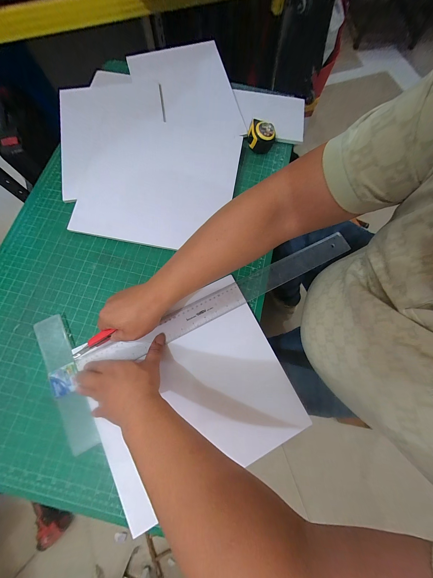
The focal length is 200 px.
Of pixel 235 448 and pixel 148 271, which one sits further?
pixel 148 271

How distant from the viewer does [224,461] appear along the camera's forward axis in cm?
21.4

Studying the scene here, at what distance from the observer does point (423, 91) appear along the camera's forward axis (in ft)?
0.549

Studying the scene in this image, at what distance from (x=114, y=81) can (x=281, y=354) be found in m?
0.838

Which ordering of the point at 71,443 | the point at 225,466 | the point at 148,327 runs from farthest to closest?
1. the point at 71,443
2. the point at 148,327
3. the point at 225,466

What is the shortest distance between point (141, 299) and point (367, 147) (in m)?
0.322

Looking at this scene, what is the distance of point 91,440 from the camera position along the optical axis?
358 millimetres

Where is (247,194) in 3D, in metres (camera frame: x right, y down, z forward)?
(0.042, -0.128, 0.275)

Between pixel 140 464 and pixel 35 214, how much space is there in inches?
21.88

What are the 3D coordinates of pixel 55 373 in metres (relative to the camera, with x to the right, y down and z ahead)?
(-0.292, 0.154, 0.370)

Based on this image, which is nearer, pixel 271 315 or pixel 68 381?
pixel 68 381

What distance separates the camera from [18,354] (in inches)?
15.25

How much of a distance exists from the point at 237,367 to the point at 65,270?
0.412 meters

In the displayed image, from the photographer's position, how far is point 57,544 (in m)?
0.719

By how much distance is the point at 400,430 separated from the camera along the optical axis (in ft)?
0.637

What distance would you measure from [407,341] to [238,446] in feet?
1.028

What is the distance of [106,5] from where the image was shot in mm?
544

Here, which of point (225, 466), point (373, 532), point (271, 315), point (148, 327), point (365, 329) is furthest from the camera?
point (271, 315)

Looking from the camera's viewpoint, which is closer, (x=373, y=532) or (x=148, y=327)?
(x=373, y=532)

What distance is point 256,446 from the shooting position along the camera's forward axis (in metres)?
0.359

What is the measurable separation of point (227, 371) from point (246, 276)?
0.645 ft

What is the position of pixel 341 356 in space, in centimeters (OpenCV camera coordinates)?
(17.6, 9.6, 28.8)

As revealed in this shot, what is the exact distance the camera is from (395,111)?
0.598ft
